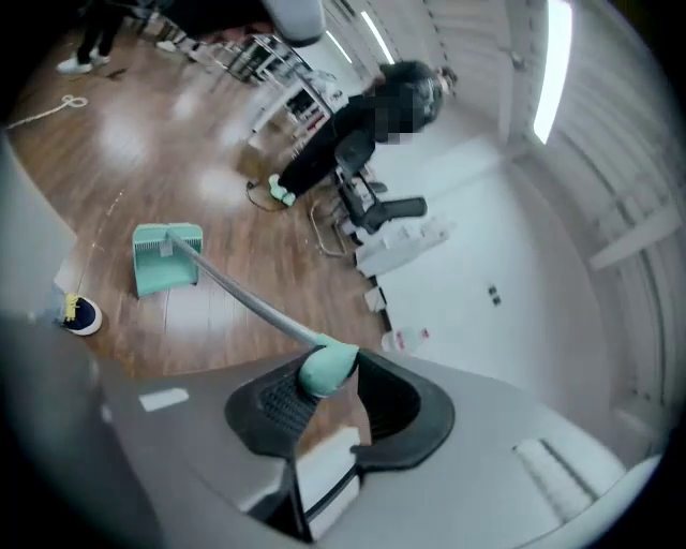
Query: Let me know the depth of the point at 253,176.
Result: About 910 mm from the camera.
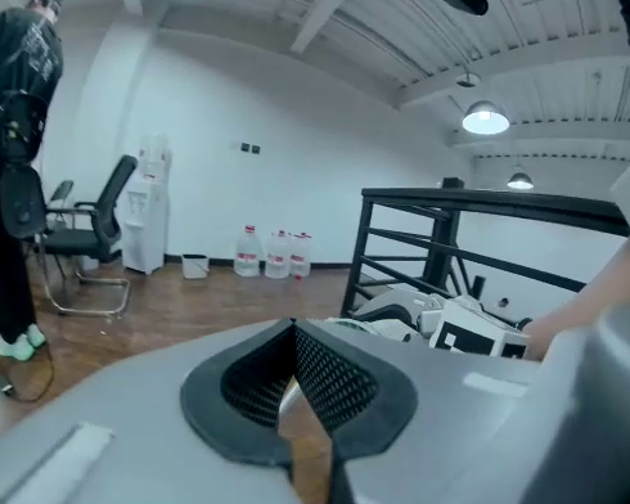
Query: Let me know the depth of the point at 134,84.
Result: About 826 mm from the camera.
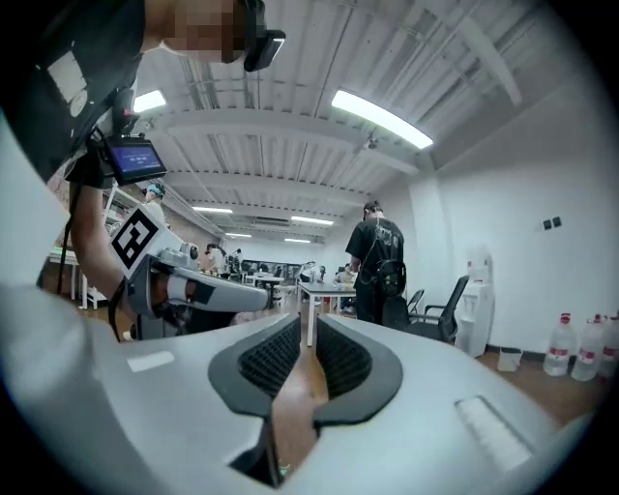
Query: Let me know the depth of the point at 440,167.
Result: About 1408 mm from the camera.
